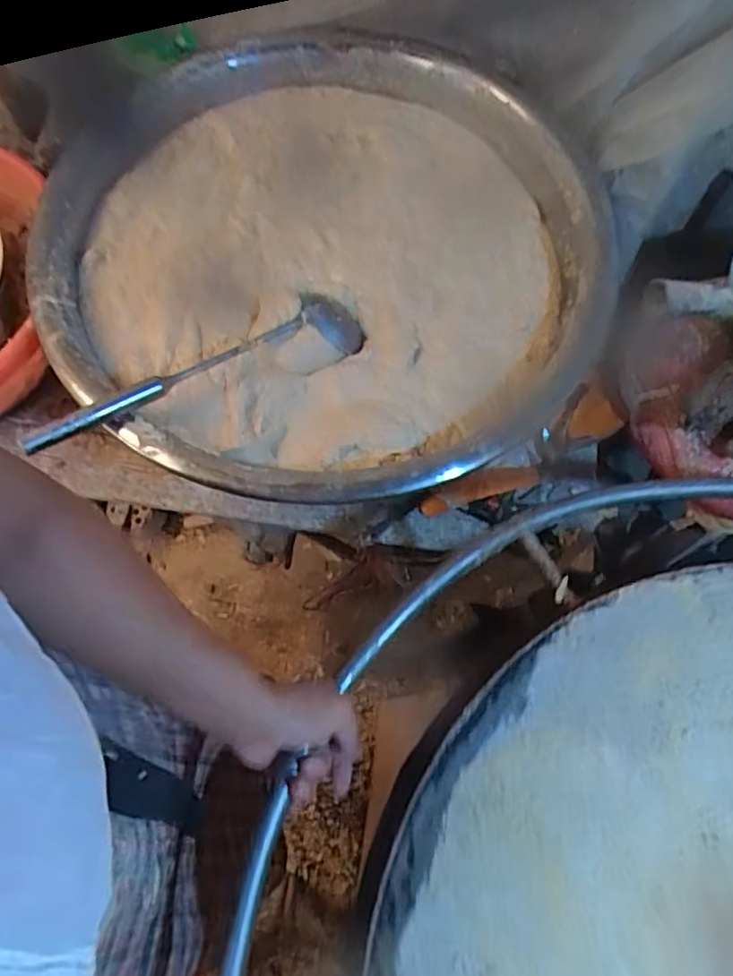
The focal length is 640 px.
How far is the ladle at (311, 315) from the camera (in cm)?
63.9
